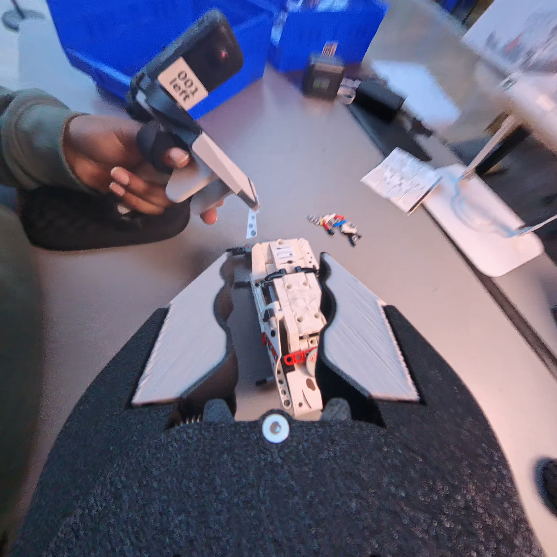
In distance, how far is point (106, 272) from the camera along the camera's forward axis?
0.894ft

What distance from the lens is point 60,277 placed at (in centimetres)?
26.2

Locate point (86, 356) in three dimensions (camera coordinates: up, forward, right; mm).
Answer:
(-78, 232, -191)

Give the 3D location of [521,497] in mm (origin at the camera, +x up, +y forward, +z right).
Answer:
(-231, 246, 256)

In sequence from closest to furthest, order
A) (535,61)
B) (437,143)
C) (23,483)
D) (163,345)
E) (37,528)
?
1. (37,528)
2. (163,345)
3. (23,483)
4. (535,61)
5. (437,143)

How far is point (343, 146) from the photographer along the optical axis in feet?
1.500

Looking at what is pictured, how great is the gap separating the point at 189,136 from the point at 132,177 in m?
0.075

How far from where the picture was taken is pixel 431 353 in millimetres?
74

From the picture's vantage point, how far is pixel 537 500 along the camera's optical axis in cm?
24.5

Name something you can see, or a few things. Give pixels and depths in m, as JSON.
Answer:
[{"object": "white stand", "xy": [482, 241], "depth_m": 0.401}, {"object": "instruction booklet", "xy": [397, 177], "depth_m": 0.435}]

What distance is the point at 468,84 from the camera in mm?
2381

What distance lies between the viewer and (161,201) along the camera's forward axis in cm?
23.5

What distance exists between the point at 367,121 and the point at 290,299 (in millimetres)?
503

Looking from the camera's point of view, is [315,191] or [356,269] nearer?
[356,269]

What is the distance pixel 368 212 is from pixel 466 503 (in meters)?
0.397

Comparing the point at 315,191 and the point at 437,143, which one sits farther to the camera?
the point at 437,143

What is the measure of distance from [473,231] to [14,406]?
0.624 meters

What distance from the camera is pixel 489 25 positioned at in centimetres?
31.0
